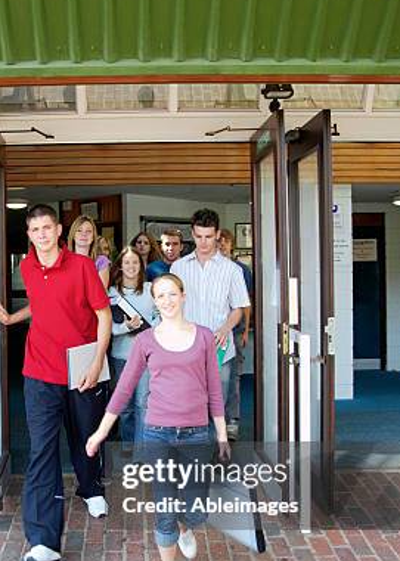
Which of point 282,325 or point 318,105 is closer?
point 282,325

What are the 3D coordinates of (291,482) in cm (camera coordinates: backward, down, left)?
(-490, 135, -61)

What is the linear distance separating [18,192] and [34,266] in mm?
5298

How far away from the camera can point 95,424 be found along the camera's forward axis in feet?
14.8

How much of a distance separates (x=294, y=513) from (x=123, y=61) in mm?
2966

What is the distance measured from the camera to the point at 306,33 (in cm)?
392

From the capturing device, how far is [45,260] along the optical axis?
4.29 metres

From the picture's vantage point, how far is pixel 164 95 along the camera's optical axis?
6.32m

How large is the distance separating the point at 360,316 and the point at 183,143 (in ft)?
18.1

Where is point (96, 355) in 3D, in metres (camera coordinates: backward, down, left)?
(-4.36, 0.44, 0.62)

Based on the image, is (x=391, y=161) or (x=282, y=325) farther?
(x=391, y=161)

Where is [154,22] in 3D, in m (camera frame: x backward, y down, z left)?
(-3.81, -1.29, 0.23)

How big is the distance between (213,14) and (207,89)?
8.31 ft

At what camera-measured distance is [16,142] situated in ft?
20.6

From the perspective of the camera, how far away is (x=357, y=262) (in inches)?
437

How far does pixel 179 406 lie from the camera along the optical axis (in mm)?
3657

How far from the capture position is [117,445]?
18.5 feet

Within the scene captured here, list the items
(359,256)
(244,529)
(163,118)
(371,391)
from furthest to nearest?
1. (359,256)
2. (371,391)
3. (163,118)
4. (244,529)

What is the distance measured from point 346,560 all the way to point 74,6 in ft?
10.8

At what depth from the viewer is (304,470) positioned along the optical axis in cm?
471

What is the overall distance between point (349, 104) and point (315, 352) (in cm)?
254

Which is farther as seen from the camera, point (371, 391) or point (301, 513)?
point (371, 391)

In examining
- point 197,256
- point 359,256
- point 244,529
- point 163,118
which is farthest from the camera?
point 359,256
